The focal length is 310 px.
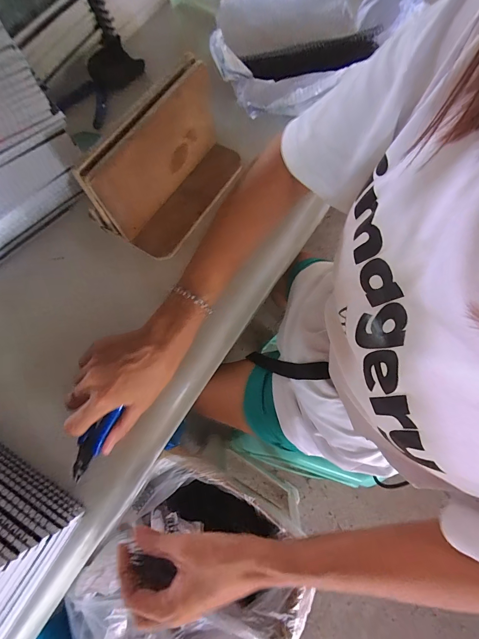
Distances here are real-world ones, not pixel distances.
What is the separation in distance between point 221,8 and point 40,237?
469 millimetres

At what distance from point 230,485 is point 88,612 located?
199 mm

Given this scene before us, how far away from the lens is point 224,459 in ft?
2.949

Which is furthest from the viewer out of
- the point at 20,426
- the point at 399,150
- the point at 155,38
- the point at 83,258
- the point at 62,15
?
the point at 155,38

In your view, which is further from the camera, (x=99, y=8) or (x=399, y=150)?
(x=99, y=8)

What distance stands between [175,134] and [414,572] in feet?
1.638

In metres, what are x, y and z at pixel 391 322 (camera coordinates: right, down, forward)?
(0.124, 0.003, 0.250)

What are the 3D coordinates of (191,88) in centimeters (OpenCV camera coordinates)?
(-5.5, -26.6, 35.2)

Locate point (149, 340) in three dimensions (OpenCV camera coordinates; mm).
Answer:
(-92, 21, 311)

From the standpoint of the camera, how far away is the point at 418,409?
21.1 cm

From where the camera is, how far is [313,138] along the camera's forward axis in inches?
11.03

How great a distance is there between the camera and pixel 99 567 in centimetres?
36.3

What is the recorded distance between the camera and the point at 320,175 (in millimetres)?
295

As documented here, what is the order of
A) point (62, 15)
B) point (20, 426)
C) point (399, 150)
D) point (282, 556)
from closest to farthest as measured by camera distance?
point (399, 150), point (282, 556), point (20, 426), point (62, 15)

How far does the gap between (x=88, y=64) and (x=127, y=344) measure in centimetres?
48.5

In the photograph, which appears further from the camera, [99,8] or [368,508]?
[368,508]

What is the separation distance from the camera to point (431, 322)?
0.684 feet

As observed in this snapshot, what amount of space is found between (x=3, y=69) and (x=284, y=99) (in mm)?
315

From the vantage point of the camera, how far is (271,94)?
0.424 metres

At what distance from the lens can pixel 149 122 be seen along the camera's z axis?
324mm

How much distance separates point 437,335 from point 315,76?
0.409m

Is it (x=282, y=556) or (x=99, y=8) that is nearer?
(x=282, y=556)

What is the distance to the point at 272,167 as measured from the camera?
315mm
